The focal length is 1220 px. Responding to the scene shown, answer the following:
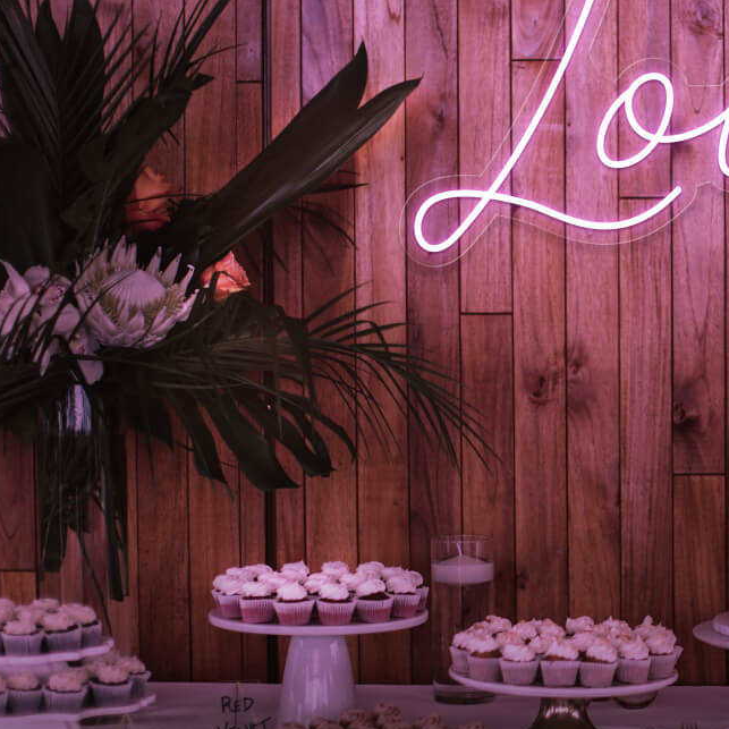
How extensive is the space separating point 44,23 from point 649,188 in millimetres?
1210

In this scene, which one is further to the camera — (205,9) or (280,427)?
(205,9)

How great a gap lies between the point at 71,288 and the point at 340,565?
0.72m

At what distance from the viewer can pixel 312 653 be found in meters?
2.07

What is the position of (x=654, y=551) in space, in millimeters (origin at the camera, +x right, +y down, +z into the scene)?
(591, 381, 2447)

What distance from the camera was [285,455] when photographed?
2545 millimetres

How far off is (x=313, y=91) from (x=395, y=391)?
0.65m

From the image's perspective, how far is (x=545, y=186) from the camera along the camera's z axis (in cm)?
248

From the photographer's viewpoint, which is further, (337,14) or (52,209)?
(337,14)

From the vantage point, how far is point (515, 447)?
8.16ft

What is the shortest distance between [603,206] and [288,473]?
851mm

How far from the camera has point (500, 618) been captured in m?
2.10

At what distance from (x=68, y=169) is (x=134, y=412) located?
0.46 metres

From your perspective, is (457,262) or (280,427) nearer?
(280,427)

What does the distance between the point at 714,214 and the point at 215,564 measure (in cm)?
126

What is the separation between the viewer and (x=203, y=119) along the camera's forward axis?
8.46 feet

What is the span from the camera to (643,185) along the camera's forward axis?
245 cm

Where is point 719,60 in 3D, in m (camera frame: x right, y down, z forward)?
(0.72, -0.62, 2.43)

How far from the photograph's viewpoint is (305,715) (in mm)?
2043

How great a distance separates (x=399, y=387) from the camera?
2.46 metres

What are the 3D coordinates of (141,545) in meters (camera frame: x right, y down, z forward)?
(-0.47, 0.38, 2.57)
